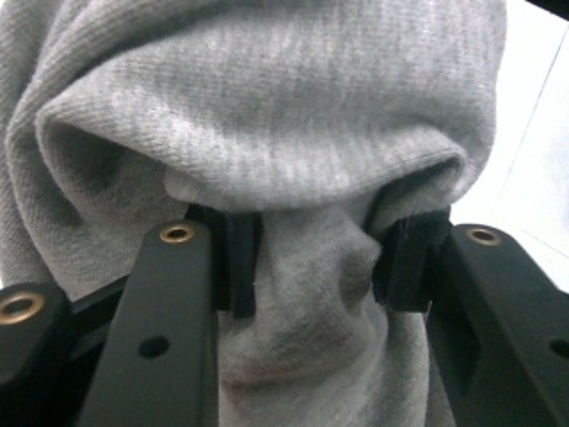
estimated depth of the cloth at (x=262, y=134) (millimetres) ... 76
estimated depth of the surface at (x=504, y=225) (millimetres) ... 279
estimated depth of the surface at (x=560, y=379) (millimetres) ... 51
estimated depth of the surface at (x=454, y=57) (millimetres) ... 74
estimated depth of the surface at (x=514, y=80) (millimetres) ... 338
estimated depth of the surface at (x=207, y=283) (millimetres) ... 67
